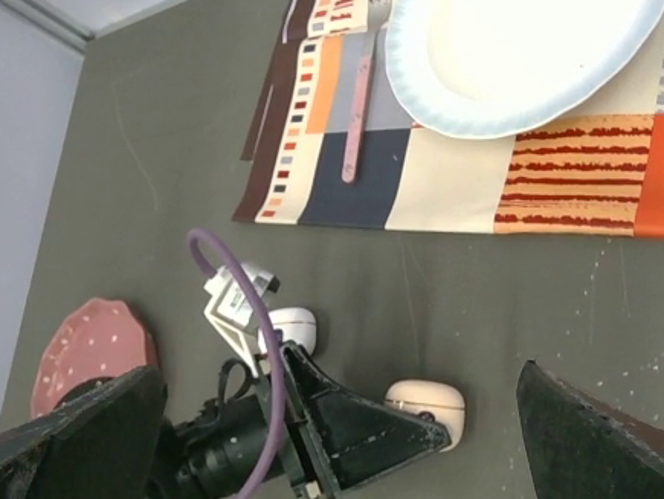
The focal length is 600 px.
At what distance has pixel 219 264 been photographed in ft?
1.919

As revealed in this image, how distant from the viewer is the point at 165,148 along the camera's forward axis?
2.287ft

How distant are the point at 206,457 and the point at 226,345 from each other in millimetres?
193

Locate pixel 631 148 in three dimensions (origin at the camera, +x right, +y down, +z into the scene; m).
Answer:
(0.195, -0.065, 0.386)

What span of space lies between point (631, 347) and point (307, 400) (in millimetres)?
200

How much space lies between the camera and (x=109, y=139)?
2.551ft

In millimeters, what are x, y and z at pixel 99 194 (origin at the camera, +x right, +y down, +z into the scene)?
(-284, -66, 752)

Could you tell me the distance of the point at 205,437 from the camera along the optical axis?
365mm

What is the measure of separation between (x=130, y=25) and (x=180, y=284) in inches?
16.37

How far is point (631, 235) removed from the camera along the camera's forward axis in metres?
0.365

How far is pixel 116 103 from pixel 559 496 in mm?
787

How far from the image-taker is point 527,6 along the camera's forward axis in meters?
0.449

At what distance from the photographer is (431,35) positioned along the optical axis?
0.481 meters

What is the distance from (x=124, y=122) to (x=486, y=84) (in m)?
0.492

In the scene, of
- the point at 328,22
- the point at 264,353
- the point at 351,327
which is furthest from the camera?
the point at 328,22

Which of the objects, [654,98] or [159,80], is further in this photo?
[159,80]

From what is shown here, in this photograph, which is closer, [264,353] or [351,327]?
[264,353]

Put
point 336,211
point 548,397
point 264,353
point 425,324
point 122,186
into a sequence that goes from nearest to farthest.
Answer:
point 548,397 → point 264,353 → point 425,324 → point 336,211 → point 122,186

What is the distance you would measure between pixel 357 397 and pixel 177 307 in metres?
0.293

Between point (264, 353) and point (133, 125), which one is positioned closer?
point (264, 353)

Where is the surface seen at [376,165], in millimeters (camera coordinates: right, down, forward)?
(38, -69, 508)

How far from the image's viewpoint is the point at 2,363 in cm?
80.1

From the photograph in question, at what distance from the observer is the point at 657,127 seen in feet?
1.249
